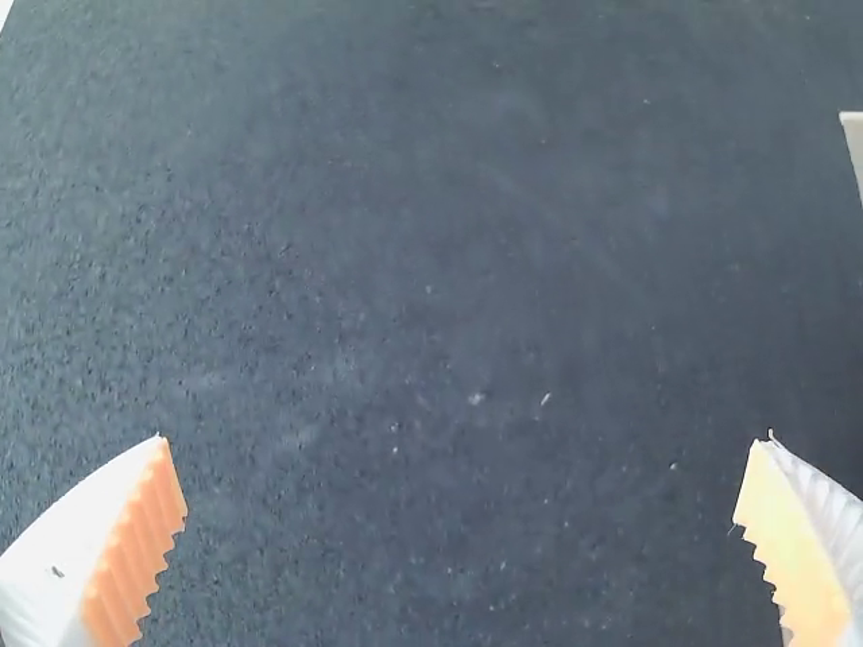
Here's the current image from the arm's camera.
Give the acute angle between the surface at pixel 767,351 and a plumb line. 90 degrees.
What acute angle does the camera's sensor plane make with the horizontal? 21 degrees.
